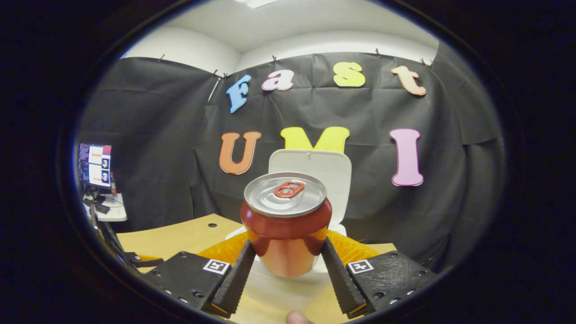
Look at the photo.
The difference in camera distance, the point at <369, 170> minus the point at <273, 190>, is 19.3 inches.
The difference in camera distance, the point at <303, 123> minus the point at <400, 172>, is 8.4 inches.
The difference in camera distance, the point at <217, 90> minus the point at <392, 165>, is 18.0 inches.
Seen from the camera, the point at <321, 114> lies at a depth of 27.2 inches.
The point at <369, 170> and the point at <392, 165> sit about 4.6 inches from each other.
The 3D distance between the point at <400, 172> and the point at <273, 190> comes to 25.5 inches.
Measured in 3D, the distance from the point at <217, 90> to the point at <321, 114> is 39.1 inches.
